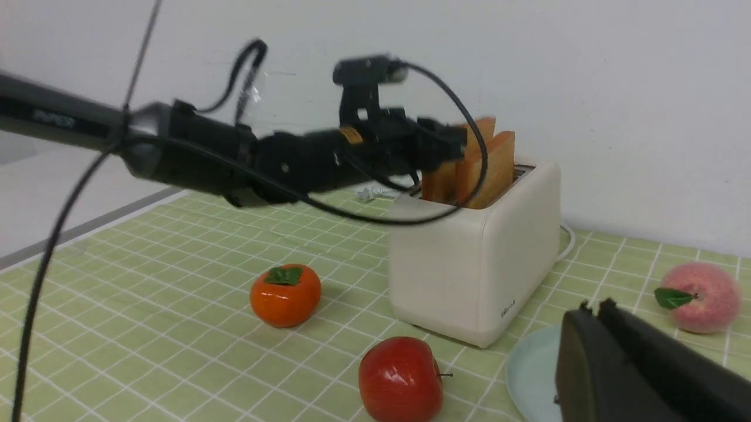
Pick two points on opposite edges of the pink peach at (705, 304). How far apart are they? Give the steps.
True size: about 7.7 cm
Endpoints: (692, 262), (714, 332)
Size in the image = sqrt((714 - 692)^2 + (332 - 262)^2) = 73 px
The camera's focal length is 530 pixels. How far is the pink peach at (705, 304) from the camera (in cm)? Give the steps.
Depth = focal length * true size / size in the image = 530 * 7.7 / 73 = 55.9 cm
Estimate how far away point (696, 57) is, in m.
0.665
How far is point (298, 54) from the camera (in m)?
1.004
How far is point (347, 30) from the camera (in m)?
0.923
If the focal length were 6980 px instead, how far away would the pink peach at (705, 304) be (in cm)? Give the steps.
Depth = focal length * true size / size in the image = 6980 * 7.7 / 73 = 736.2 cm
